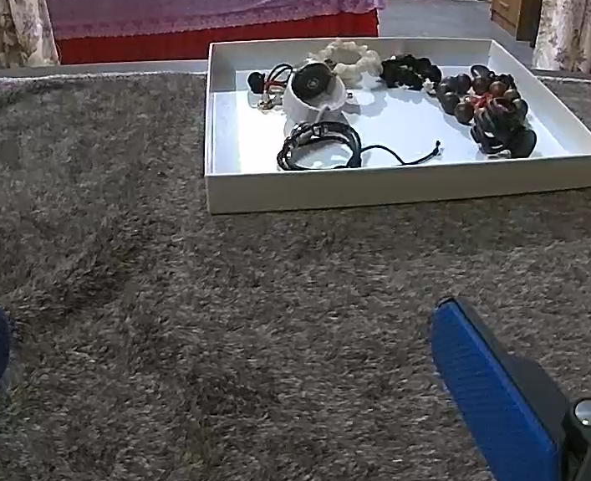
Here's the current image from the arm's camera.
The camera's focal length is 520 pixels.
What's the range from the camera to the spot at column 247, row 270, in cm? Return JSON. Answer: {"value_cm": 32.3}
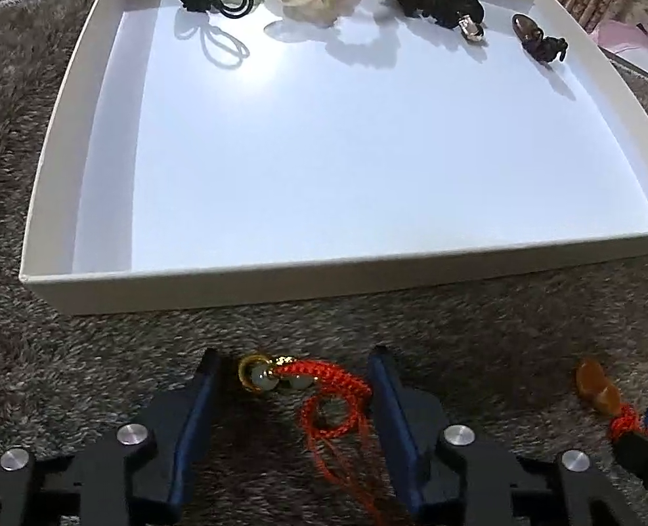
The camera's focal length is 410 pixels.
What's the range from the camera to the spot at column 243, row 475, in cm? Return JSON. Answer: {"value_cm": 11.0}
